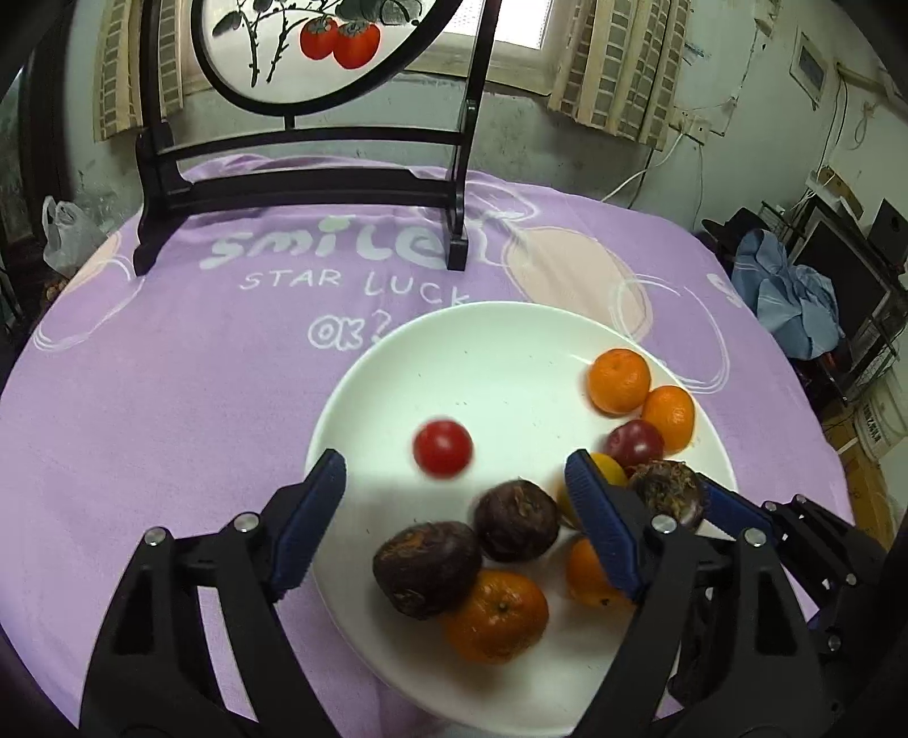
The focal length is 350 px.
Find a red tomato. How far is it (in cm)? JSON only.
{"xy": [443, 447], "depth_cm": 16.8}
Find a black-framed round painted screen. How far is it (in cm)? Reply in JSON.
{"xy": [307, 188], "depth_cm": 29.9}
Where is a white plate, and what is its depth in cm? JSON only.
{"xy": [500, 352], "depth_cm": 22.9}
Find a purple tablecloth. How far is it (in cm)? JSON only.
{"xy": [171, 386], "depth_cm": 17.6}
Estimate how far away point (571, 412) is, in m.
0.216
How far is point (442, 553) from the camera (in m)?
0.115
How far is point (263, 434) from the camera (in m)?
0.174
